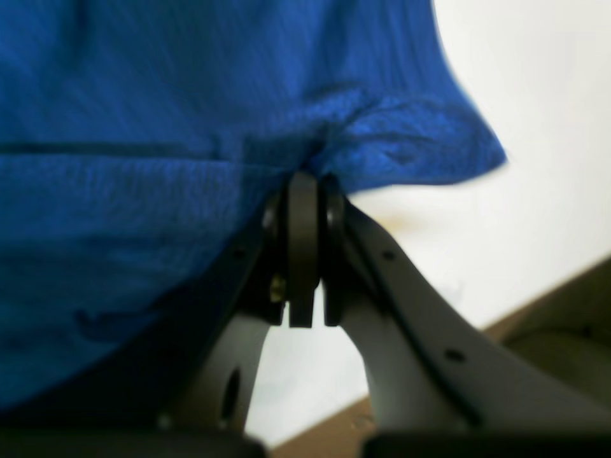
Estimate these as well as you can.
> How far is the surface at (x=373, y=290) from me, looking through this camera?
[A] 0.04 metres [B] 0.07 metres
B
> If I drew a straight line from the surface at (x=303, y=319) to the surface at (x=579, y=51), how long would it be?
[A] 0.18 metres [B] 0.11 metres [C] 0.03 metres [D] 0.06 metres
A
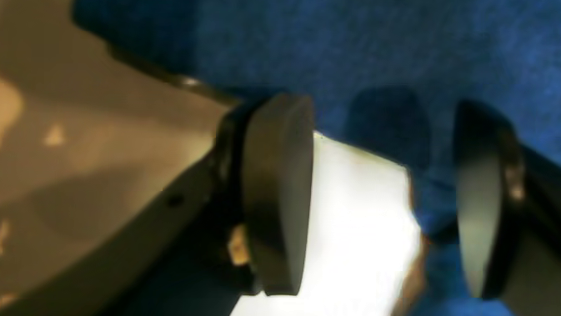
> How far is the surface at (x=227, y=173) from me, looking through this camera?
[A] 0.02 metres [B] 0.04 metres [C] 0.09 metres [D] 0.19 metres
C
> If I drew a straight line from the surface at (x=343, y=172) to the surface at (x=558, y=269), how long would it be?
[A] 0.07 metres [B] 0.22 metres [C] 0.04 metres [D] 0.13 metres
A
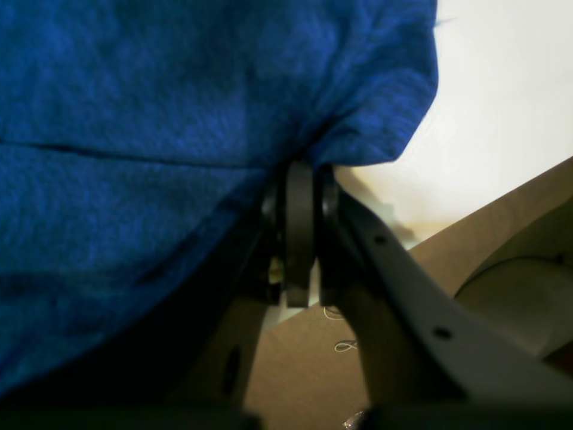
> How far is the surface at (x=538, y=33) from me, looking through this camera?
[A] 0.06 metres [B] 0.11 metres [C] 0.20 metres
B
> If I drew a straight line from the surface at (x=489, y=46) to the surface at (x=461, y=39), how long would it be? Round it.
0.01 metres
